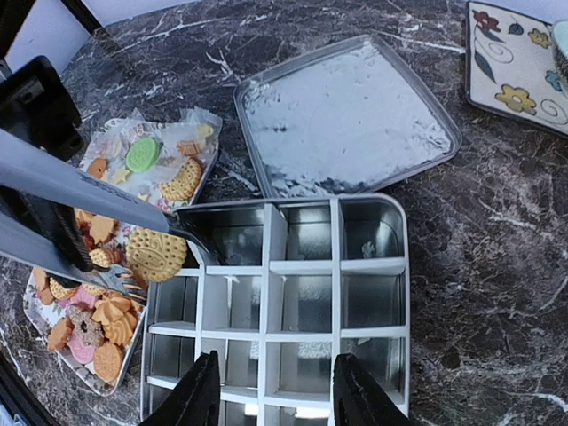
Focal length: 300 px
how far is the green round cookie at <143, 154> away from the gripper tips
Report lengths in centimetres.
30.4
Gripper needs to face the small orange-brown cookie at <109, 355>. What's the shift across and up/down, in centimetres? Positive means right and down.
-16.4, 14.5
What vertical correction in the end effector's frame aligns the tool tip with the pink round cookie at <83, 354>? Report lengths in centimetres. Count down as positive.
15.8
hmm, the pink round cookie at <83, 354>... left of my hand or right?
left
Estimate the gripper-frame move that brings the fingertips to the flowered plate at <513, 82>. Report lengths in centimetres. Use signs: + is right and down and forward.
25.5, -11.3, 21.4
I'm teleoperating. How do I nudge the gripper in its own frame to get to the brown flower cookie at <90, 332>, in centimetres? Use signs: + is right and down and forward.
-18.5, 12.6, 11.0
